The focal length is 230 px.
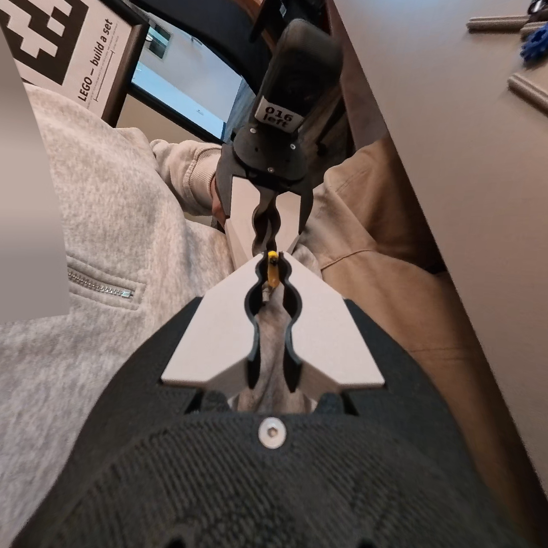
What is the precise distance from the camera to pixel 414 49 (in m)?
0.18

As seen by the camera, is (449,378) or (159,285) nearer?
(449,378)

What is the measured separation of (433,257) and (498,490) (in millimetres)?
176

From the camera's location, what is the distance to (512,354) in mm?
93

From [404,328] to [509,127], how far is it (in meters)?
0.13

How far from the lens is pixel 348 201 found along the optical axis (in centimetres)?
26.1

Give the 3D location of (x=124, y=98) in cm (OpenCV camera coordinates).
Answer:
(-30.8, -35.9, 47.2)

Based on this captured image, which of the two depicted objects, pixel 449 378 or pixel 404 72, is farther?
pixel 404 72

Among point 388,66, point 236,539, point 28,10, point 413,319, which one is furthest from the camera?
point 28,10

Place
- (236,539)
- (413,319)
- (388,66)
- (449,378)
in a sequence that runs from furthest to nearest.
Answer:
(388,66)
(413,319)
(449,378)
(236,539)

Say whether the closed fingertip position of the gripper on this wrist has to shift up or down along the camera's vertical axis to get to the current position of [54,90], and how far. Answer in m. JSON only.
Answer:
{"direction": "up", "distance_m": 0.314}

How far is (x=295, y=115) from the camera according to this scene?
19.4 centimetres

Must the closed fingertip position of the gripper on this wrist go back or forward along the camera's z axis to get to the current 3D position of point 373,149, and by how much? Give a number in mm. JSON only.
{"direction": "forward", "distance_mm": 110}

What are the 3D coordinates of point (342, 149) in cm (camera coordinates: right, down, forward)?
(37.3, -67.7, 125.0)

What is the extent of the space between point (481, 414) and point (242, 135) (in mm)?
261

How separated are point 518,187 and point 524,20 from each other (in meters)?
0.10

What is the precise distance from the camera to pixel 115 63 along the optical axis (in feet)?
1.49

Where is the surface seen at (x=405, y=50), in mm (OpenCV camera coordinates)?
(107, -182, 187)

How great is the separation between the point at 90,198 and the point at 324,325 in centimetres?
20.1

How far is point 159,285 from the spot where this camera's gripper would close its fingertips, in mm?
95

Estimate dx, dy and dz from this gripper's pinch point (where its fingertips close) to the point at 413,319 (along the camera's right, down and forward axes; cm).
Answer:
(9.9, 4.7, 1.1)

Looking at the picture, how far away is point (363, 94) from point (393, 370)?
31.15 inches

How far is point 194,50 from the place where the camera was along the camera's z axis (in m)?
3.77

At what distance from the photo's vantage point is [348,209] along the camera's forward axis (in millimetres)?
239

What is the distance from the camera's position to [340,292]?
0.20 meters

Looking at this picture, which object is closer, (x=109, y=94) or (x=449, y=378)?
(x=449, y=378)

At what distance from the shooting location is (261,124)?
21.7 centimetres
